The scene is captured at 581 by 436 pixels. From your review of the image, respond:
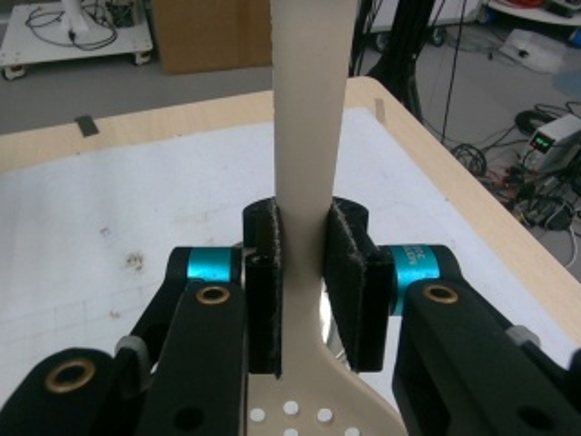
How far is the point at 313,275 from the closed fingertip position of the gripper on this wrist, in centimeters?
1.2

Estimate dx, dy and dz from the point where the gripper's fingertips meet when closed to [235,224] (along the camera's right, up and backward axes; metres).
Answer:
(-0.057, 0.000, -0.286)

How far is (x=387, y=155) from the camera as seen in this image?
19.44 inches

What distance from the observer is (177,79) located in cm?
176.3

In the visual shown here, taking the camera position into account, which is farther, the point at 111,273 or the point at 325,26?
the point at 111,273

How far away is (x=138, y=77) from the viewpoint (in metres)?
1.745

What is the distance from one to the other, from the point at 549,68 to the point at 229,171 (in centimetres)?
235.2

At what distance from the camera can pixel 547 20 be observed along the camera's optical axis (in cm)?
227.3

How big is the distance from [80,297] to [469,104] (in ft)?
6.399

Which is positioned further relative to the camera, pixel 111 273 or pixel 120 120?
pixel 120 120

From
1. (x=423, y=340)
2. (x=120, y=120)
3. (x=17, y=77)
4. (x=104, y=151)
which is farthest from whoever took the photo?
(x=17, y=77)

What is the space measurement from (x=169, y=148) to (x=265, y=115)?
148 millimetres

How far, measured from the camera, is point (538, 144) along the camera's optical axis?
4.846 ft

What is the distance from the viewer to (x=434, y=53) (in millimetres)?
2202

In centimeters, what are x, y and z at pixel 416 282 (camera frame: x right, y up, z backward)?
(2.3, -1.2, -7.3)

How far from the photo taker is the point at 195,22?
5.483 ft

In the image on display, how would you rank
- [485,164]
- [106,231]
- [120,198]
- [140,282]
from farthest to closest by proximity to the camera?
1. [485,164]
2. [120,198]
3. [106,231]
4. [140,282]

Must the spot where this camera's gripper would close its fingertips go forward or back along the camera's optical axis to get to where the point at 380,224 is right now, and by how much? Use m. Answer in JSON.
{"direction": "forward", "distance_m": 0.303}

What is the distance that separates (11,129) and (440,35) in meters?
2.174

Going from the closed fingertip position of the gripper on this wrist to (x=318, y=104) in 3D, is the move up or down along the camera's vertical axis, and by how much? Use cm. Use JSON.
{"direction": "up", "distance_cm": 3.0}

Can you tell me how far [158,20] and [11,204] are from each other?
4.921 ft

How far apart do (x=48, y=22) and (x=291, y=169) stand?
7.722 ft

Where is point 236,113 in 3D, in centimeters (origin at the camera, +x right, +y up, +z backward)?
(-7.6, 14.7, -55.0)

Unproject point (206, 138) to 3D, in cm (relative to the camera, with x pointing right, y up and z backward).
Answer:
(-10.6, 9.9, -48.9)

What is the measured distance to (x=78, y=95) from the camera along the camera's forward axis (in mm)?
1614

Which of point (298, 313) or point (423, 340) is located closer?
point (423, 340)

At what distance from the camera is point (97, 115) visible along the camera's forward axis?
60.33 inches
